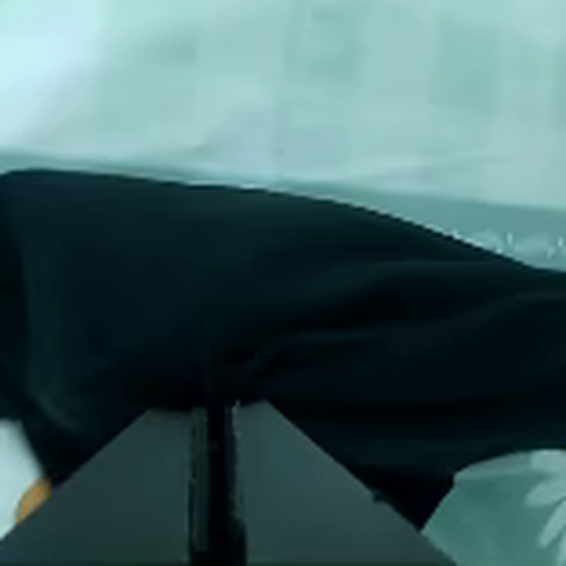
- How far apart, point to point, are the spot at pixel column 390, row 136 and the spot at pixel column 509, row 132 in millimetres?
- 71 mm
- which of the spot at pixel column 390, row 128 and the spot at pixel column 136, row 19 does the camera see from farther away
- the spot at pixel column 390, row 128
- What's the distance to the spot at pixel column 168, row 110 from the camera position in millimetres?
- 337 mm
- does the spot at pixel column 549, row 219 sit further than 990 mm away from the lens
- no
